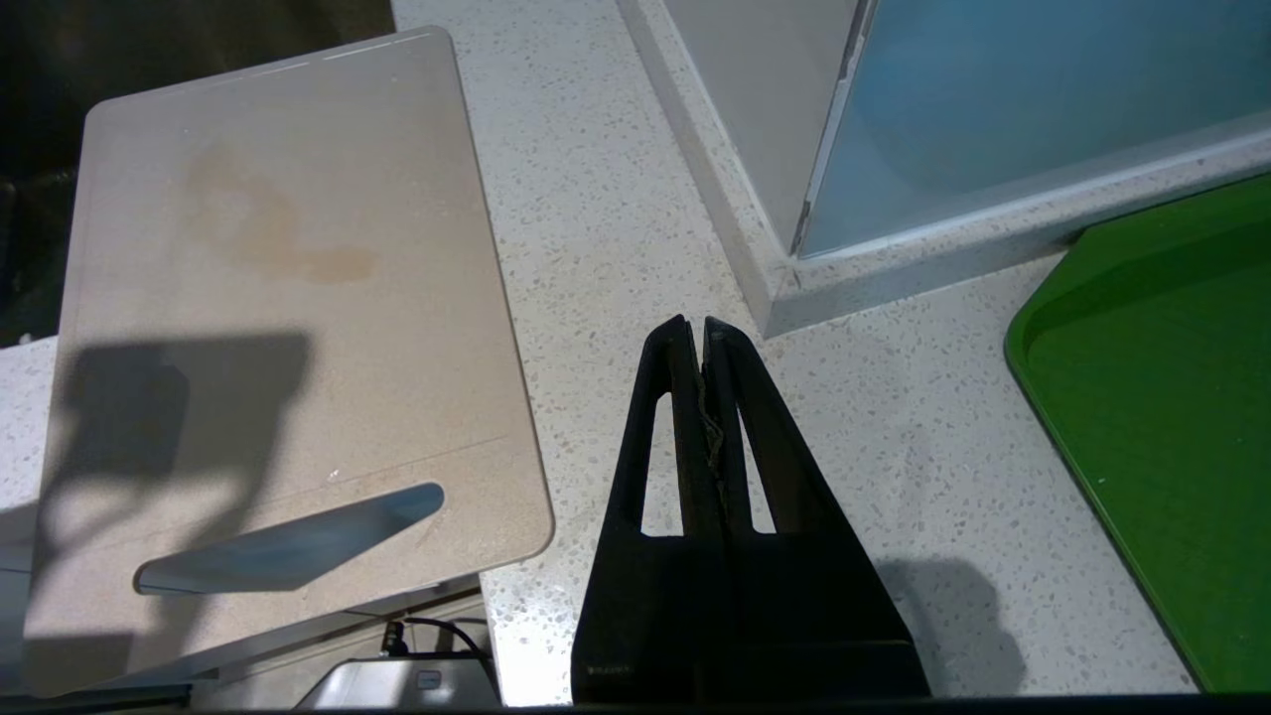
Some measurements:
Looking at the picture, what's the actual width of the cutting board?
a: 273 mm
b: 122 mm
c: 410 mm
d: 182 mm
a

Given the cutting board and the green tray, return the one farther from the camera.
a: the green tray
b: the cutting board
b

